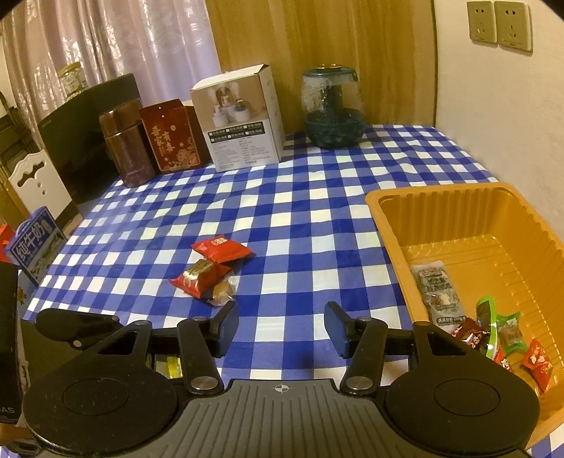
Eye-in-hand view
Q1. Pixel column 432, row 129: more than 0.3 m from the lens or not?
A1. yep

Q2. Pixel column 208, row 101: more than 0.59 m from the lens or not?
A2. nope

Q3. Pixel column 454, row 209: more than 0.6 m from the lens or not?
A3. nope

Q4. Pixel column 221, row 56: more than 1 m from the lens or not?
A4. nope

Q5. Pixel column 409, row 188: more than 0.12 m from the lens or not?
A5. yep

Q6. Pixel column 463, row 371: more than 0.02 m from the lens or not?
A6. yep

